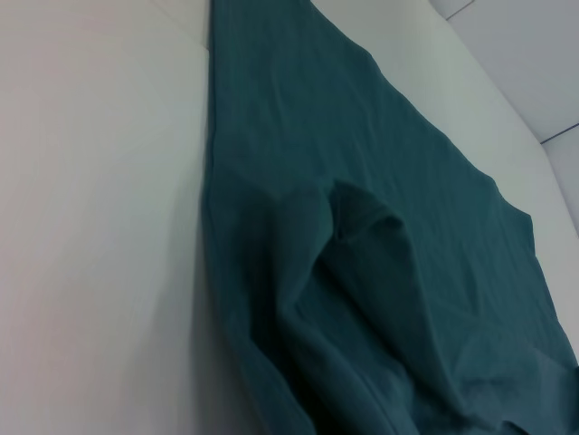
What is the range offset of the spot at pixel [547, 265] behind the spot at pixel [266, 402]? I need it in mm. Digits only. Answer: 498
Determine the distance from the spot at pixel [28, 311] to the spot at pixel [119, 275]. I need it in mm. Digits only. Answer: 37
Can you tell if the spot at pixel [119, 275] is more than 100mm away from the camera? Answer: Yes.
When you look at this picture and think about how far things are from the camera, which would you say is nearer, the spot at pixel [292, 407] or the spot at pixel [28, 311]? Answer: spot at pixel [28, 311]
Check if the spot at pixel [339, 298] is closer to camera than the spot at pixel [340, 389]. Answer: No.
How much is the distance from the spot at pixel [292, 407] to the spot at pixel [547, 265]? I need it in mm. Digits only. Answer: 601
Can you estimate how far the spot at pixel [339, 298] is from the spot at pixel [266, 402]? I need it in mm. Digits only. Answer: 88
